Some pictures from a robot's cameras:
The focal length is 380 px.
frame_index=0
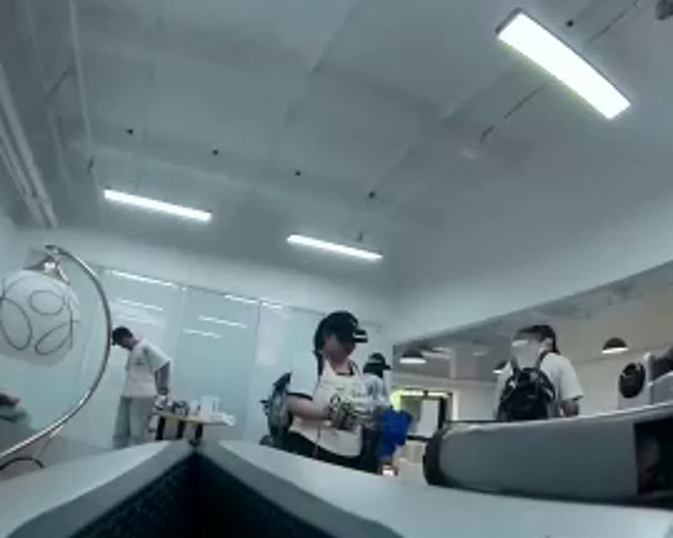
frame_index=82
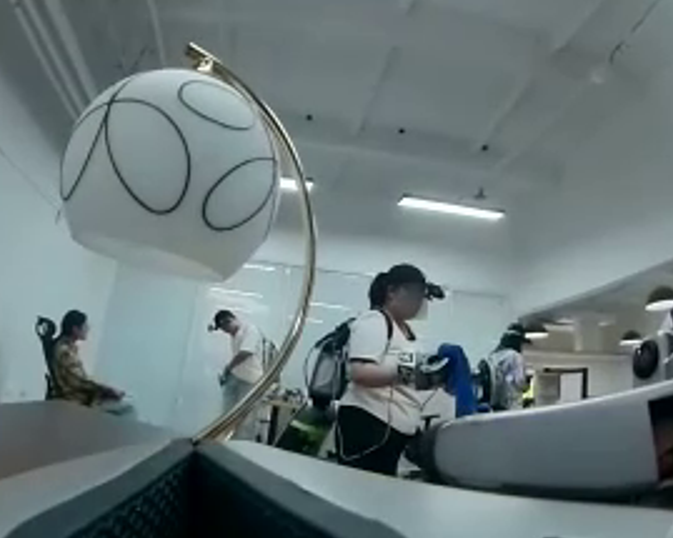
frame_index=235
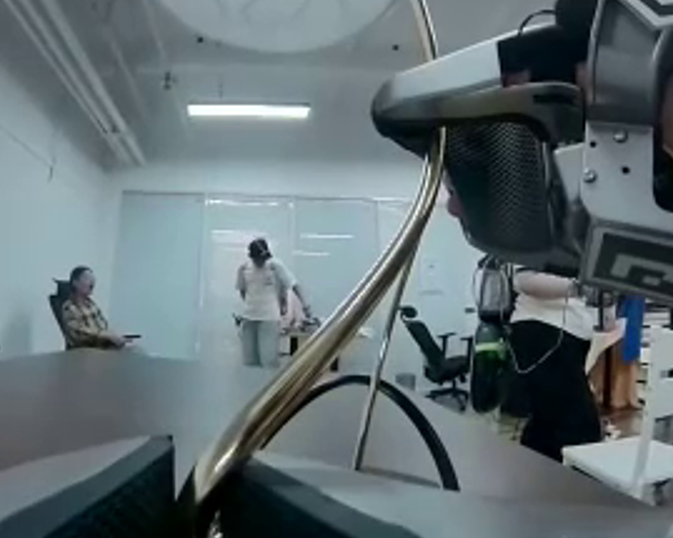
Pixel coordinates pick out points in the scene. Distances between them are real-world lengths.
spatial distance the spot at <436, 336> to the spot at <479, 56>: 4.58m
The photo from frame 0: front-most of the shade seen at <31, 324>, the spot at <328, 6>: the shade seen at <31, 324>
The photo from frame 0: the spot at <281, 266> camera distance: 5.36m
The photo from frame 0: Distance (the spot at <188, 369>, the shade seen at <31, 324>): 4.41m
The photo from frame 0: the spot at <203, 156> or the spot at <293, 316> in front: the spot at <203, 156>
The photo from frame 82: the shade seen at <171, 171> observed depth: 0.15m
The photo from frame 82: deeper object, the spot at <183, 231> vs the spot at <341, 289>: the spot at <341, 289>
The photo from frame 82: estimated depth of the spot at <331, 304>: 4.69m
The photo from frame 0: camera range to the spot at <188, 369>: 4.33m
